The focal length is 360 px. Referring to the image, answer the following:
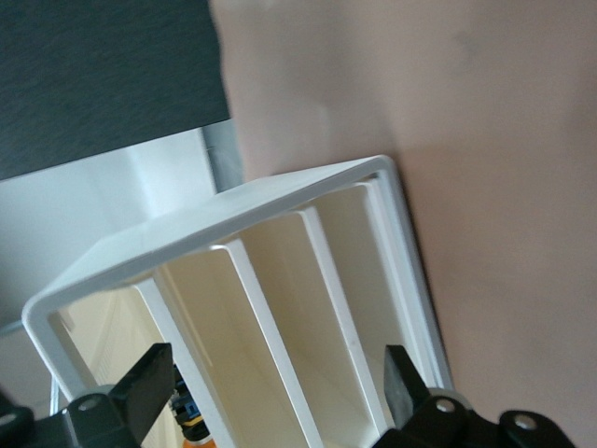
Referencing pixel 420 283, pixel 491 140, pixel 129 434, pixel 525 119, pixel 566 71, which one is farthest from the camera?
pixel 420 283

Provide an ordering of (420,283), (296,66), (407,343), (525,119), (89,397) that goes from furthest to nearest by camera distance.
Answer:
(296,66) → (407,343) → (420,283) → (525,119) → (89,397)

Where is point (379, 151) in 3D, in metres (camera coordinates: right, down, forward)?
(0.073, -0.072, 0.340)

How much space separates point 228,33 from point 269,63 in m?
0.141

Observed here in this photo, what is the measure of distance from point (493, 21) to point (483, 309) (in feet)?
0.682

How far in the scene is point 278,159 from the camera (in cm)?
56.6

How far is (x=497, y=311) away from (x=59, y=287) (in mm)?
315

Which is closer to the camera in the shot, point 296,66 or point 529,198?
point 529,198

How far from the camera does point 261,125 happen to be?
57.4 centimetres

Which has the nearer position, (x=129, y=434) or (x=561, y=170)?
(x=129, y=434)

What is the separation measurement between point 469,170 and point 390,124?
8.5 cm

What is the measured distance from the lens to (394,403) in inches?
5.36

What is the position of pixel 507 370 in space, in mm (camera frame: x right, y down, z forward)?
(169, 116, 293)

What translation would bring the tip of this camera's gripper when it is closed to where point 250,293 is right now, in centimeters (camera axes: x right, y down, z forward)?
(-2.8, -1.3, 11.0)

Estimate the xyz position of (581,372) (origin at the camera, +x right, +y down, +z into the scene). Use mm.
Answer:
(184, 95, 235)

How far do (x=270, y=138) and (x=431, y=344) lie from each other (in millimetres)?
372

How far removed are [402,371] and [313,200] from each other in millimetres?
204

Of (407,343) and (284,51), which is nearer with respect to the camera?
(407,343)

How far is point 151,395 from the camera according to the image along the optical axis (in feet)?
0.423

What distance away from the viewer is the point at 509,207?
0.783 feet

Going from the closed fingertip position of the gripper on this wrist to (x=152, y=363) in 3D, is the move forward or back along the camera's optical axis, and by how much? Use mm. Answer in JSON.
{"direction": "back", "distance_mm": 33}

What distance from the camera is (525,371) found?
277 millimetres

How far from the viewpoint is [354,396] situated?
14.30 inches

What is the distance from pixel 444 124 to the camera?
0.859 ft

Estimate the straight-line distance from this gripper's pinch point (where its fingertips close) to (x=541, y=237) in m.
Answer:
0.182

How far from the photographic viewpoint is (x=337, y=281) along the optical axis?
12.19 inches

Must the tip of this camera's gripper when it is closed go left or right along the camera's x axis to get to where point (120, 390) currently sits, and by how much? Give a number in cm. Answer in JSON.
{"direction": "left", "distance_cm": 4.8}
